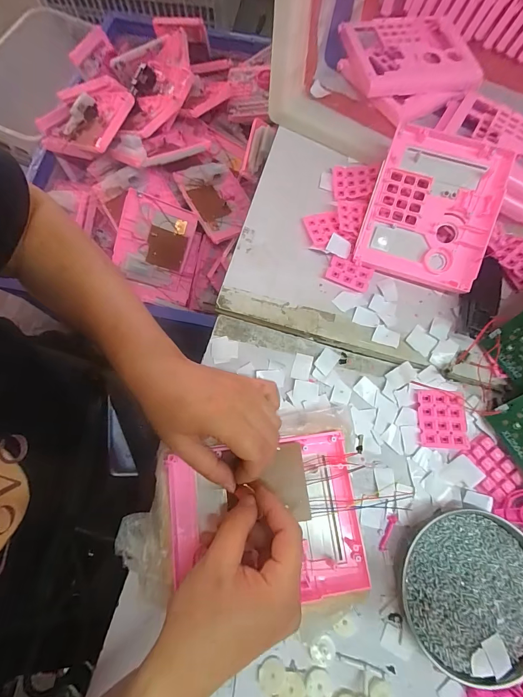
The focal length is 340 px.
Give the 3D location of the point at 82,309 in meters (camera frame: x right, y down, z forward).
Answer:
(-0.157, -0.034, 0.300)

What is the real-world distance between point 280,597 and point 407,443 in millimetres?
213

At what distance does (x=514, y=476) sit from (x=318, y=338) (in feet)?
0.801

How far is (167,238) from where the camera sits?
0.680 meters

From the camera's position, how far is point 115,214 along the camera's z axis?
711 mm

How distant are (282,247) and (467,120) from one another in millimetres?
300

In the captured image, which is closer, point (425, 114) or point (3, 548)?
point (3, 548)

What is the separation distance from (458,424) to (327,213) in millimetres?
286

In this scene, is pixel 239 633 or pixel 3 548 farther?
pixel 3 548

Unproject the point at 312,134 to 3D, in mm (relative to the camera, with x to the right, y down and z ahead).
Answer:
(71, -292, 470)

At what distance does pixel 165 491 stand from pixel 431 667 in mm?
285

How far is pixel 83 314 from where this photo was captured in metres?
0.300

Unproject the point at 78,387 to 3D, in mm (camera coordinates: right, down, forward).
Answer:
(-218, 47, 408)

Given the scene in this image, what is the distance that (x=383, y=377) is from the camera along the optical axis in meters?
0.377

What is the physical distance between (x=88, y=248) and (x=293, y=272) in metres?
0.216

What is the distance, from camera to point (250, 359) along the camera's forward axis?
1.240 ft

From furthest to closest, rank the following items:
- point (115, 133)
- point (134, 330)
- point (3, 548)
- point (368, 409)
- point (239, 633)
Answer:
point (115, 133) > point (368, 409) > point (134, 330) > point (3, 548) > point (239, 633)

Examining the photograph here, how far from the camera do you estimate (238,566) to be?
22.1 cm

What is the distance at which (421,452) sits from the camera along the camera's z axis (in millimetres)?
350

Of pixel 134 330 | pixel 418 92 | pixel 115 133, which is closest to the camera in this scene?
pixel 134 330

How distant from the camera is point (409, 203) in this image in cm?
39.2

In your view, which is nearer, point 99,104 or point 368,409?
point 368,409

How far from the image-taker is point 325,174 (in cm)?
45.1
